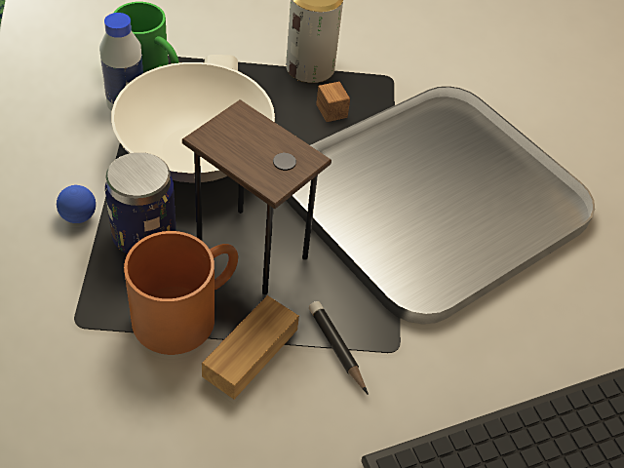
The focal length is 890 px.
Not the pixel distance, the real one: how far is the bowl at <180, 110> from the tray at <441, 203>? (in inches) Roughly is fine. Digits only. 13
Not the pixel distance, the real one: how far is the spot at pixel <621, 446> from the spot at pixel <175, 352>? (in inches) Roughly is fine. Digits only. 17
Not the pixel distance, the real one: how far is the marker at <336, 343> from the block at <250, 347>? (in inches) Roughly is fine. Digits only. 4
